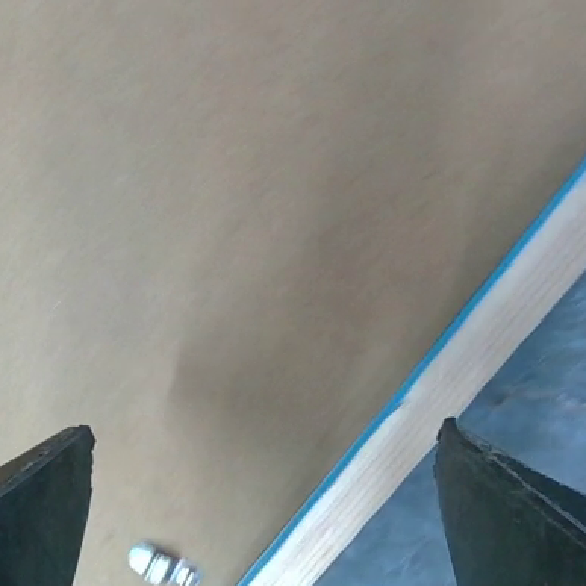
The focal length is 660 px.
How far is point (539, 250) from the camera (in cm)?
16.6
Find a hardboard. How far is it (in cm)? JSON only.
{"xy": [15, 218], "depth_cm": 18.2}
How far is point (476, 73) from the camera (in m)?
0.157
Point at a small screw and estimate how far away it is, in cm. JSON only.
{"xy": [162, 568], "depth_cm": 19.9}
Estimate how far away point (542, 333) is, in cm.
17.5
